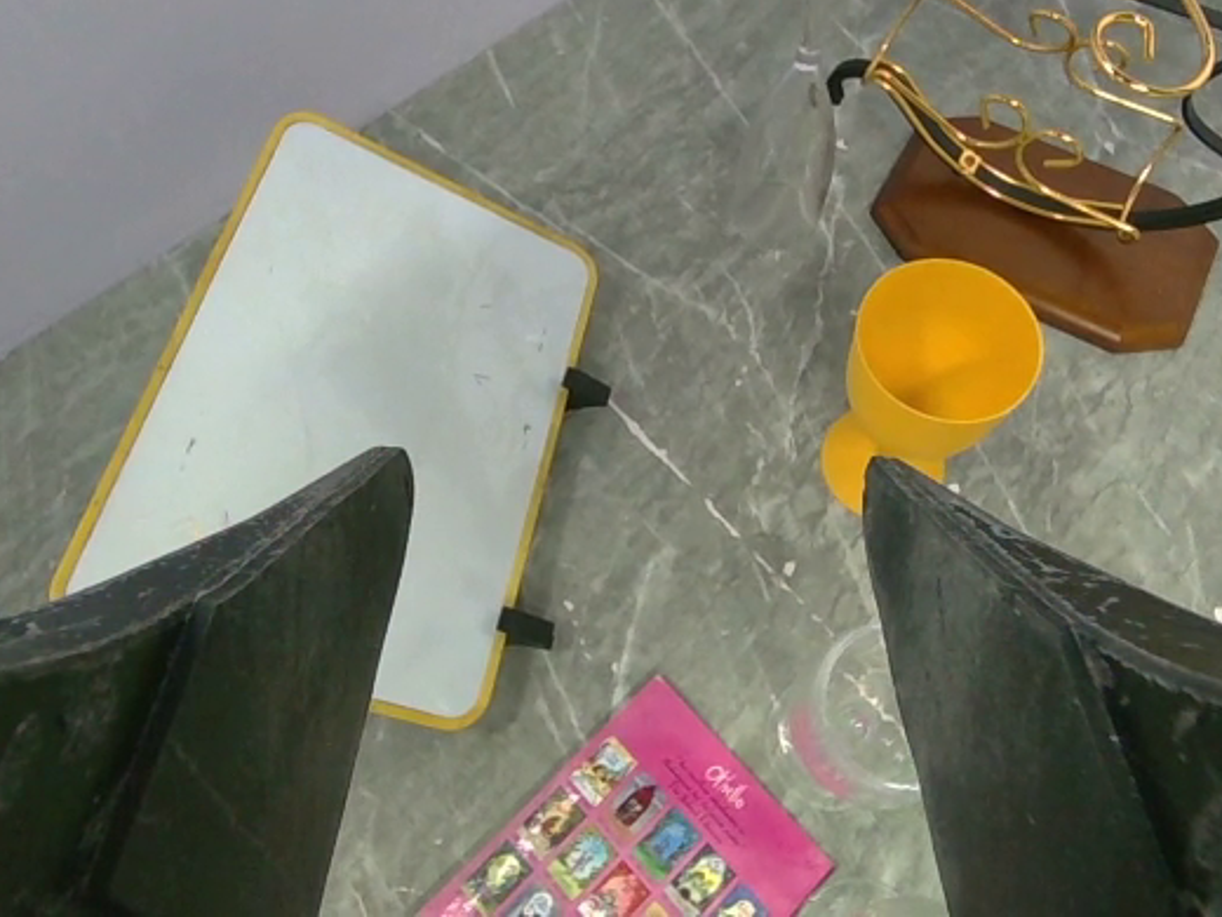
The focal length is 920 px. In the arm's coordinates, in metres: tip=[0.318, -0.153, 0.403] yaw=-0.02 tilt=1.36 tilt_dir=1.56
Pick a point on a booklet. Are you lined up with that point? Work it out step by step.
Booklet: pixel (654, 824)
Where the gripper would land, going straight down: (679, 735)
Error right in the image: about -0.013 m
Error up in the image: about -0.042 m
Image right, in the arm's axes = (cos(yaw), sin(yaw)) = (cos(-0.02), sin(-0.02)) = (1.000, -0.020)
Image up, in the arm's axes = (-sin(yaw), cos(yaw)) = (0.020, 1.000)
Move = error right * image right + error up * image up = -0.013 * (1.000, -0.020) + (-0.042) * (0.020, 1.000) = (-0.014, -0.042) m
New position = tip + move = (0.318, -0.153) + (-0.014, -0.042) = (0.304, -0.195) m
Length of the move = sqrt((-0.014)^2 + (-0.042)^2) = 0.044 m
Lined up (within 0.02 m)? 0.044 >= 0.02, so no
